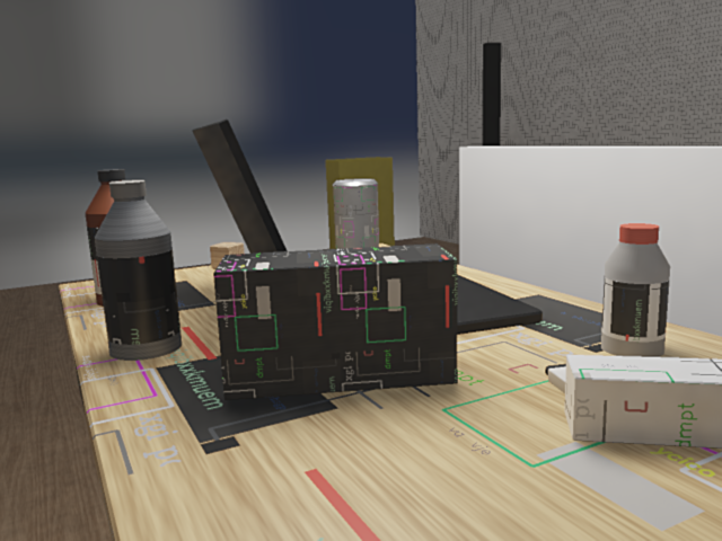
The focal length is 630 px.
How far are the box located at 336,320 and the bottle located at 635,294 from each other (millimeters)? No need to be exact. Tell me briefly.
I get 244 millimeters.
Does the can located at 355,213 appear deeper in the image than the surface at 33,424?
no
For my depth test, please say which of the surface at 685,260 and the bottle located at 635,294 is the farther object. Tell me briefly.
The farther one is the surface at 685,260.
